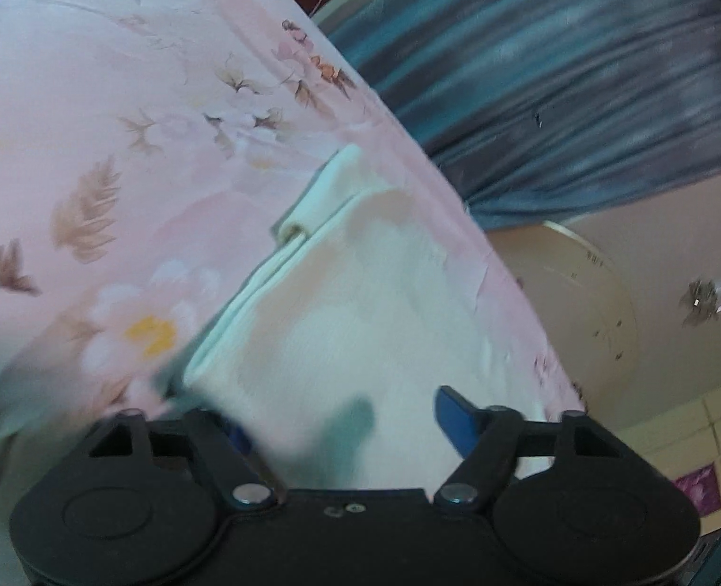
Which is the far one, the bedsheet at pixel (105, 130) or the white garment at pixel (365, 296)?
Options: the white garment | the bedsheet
the white garment
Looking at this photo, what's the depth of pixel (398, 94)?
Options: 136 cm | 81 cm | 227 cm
136 cm
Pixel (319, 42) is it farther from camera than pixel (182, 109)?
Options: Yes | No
Yes
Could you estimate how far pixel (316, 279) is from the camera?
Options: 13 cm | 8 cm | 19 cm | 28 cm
19 cm
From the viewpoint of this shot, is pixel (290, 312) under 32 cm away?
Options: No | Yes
Yes
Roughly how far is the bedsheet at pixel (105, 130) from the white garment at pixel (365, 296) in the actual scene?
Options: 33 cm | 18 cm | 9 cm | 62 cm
18 cm
